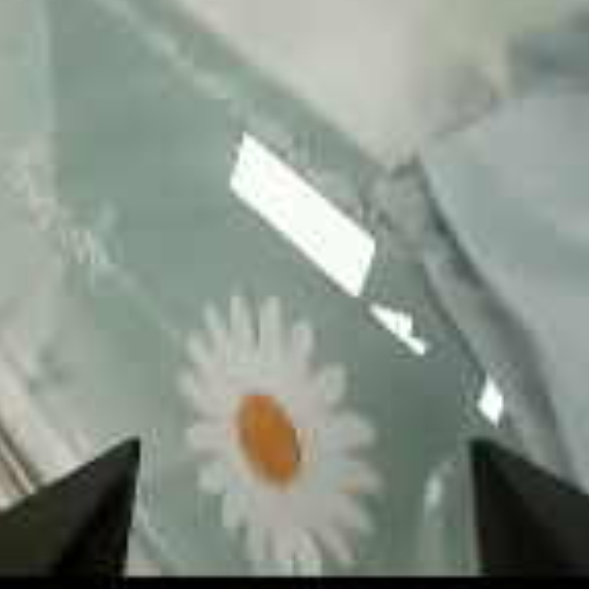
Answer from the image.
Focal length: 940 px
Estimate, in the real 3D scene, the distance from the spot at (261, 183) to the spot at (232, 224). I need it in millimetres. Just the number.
27
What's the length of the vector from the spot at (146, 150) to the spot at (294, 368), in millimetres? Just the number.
115
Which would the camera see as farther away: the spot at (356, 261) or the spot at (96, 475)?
spot at (356, 261)
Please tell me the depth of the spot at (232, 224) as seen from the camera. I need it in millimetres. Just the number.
359
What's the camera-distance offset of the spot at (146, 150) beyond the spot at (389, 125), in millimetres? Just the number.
107
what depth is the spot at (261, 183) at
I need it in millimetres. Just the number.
339
